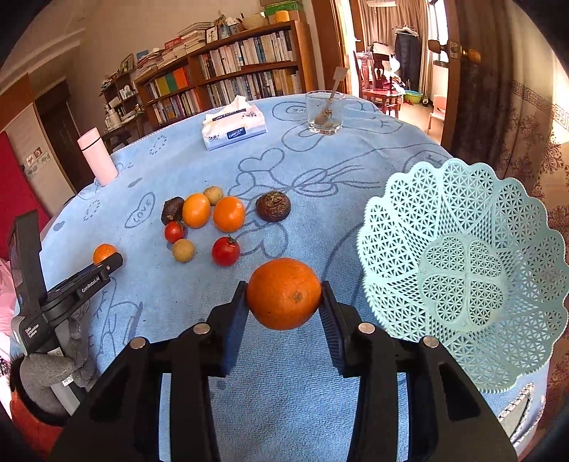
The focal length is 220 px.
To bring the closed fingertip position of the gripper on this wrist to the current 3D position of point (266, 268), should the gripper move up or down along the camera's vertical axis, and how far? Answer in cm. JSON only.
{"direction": "up", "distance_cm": 1.9}

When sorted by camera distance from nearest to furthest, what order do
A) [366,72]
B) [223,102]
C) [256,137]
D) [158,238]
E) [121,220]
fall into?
[158,238]
[121,220]
[256,137]
[223,102]
[366,72]

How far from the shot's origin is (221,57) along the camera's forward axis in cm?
107.6

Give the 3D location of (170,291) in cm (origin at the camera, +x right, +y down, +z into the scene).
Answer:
(-11.6, 6.2, 20.2)

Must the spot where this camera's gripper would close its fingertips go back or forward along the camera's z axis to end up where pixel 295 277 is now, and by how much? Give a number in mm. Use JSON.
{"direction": "back", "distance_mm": 27}

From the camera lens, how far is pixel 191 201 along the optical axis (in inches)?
9.67

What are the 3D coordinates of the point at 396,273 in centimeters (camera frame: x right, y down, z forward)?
(9.7, 3.4, 16.5)

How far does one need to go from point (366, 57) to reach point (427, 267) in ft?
9.72

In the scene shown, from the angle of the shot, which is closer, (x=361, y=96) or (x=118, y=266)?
(x=118, y=266)

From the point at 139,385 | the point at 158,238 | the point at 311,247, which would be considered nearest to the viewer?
the point at 139,385

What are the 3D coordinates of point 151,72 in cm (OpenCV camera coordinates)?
(-110.0, -135.6, 121.9)

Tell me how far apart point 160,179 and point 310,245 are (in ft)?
1.03

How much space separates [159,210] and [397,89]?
340.3 cm

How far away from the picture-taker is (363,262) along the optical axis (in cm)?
15.0

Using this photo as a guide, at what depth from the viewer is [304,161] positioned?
0.32 meters

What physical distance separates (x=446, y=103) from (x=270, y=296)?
0.75 meters

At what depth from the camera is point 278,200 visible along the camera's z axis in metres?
0.24

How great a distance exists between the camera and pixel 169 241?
0.795 ft

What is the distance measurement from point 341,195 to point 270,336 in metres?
0.18

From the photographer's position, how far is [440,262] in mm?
163

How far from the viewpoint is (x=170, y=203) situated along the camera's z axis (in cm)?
24.7

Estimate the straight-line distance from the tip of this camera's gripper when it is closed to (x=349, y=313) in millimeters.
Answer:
51

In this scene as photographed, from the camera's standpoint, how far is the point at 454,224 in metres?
0.18

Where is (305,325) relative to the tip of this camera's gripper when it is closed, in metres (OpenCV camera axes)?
(0.018, 0.037, 0.032)

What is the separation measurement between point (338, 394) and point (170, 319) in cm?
16.3

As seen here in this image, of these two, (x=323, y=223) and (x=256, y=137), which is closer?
(x=323, y=223)

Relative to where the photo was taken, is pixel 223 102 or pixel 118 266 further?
pixel 223 102
